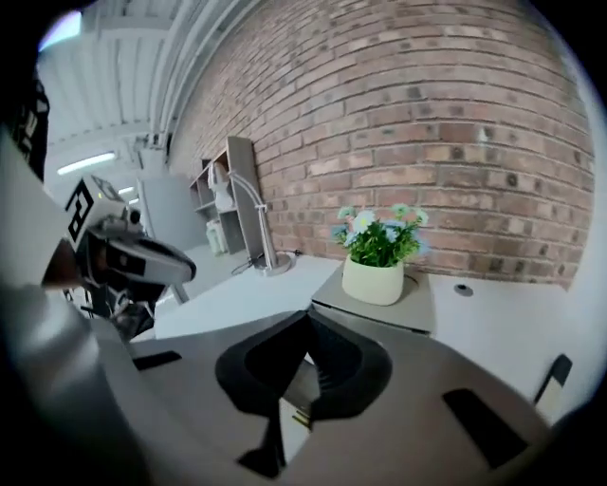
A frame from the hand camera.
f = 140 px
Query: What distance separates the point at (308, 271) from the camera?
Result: 50.5 centimeters
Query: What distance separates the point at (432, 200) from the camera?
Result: 30.6 centimeters
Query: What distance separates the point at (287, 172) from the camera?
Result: 55.6 centimeters
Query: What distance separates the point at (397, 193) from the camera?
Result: 35.8 centimeters
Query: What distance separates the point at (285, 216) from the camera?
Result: 64.8 centimeters
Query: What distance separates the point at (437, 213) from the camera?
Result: 30.8 centimeters
